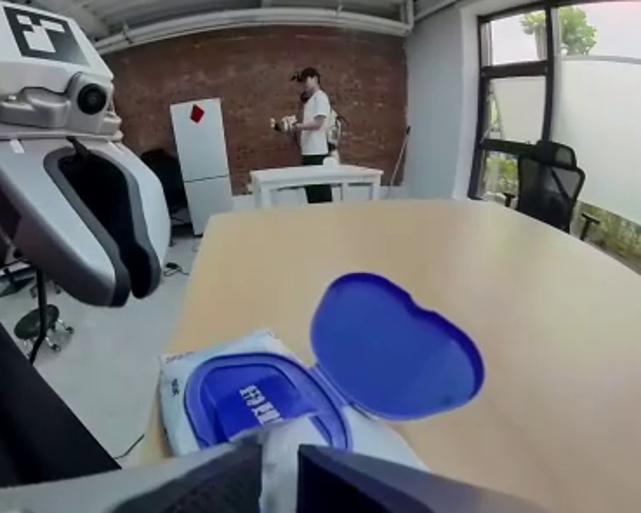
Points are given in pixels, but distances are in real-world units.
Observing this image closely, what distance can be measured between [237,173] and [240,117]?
0.755 m

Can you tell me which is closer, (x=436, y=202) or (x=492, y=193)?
(x=436, y=202)

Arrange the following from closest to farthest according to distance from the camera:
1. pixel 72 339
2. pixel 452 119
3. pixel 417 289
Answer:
1. pixel 417 289
2. pixel 72 339
3. pixel 452 119

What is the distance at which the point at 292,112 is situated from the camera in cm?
350.9

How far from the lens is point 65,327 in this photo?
130.6cm

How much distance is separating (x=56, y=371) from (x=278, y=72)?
158.21 inches

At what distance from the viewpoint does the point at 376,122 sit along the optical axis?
12.719 ft

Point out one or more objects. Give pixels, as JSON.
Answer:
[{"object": "white wipe", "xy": [275, 484]}, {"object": "lid", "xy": [393, 345]}, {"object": "person", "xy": [313, 106]}]

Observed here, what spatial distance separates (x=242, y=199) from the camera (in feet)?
12.274

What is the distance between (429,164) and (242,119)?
8.568 feet

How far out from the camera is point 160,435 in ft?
0.490

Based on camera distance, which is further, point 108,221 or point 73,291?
point 108,221

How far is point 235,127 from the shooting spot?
11.032 ft

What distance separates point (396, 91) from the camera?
148.91 inches

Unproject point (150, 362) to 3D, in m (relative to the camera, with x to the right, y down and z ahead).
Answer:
(-0.979, 0.585, 1.219)

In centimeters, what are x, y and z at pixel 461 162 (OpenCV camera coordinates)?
(177.4, -122.0, 321.5)

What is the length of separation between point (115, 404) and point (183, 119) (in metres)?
2.865

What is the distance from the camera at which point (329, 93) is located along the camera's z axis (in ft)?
11.640
